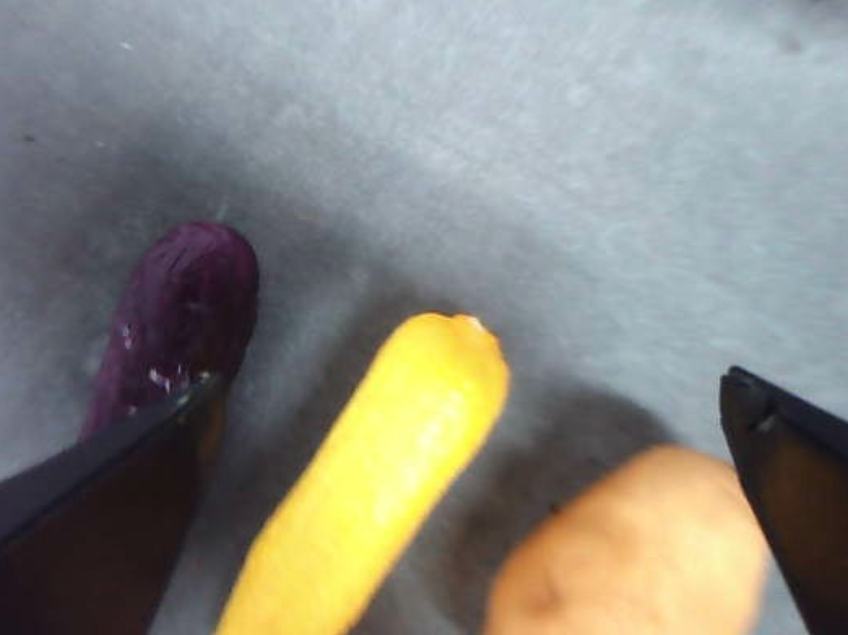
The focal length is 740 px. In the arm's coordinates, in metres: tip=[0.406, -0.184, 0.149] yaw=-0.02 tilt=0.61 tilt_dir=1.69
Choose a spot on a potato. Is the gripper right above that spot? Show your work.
Potato: at (632, 544)
Spot straight below the gripper: (514, 413)
Gap right in the image: about 0.019 m
Gap up in the image: about -0.015 m
Image right, in the arm's axes = (cos(yaw), sin(yaw)) = (cos(-0.02), sin(-0.02)) = (1.000, -0.020)
Image up, in the arm's axes = (-sin(yaw), cos(yaw)) = (0.020, 1.000)
Move = gap right * image right + gap up * image up = 0.019 * (1.000, -0.020) + (-0.015) * (0.020, 1.000) = (0.019, -0.015) m
New position = tip + move = (0.406, -0.184) + (0.019, -0.015) = (0.425, -0.199) m
Length of the move = sqrt(0.019^2 + (-0.015)^2) = 0.024 m
Lined up (within 0.02 m)? 0.024 >= 0.02, so no
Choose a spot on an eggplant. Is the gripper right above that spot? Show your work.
Eggplant: at (181, 319)
Spot straight below the gripper: (514, 413)
Gap right in the image: about -0.106 m
Gap up in the image: about 0.031 m
Image right, in the arm's axes = (cos(yaw), sin(yaw)) = (cos(-0.02), sin(-0.02)) = (1.000, -0.020)
Image up, in the arm's axes = (-sin(yaw), cos(yaw)) = (0.020, 1.000)
Move = gap right * image right + gap up * image up = -0.106 * (1.000, -0.020) + 0.031 * (0.020, 1.000) = (-0.105, 0.033) m
New position = tip + move = (0.406, -0.184) + (-0.105, 0.033) = (0.301, -0.151) m
Length of the move = sqrt((-0.105)^2 + 0.033^2) = 0.110 m
Lined up (within 0.02 m)? 0.110 >= 0.02, so no
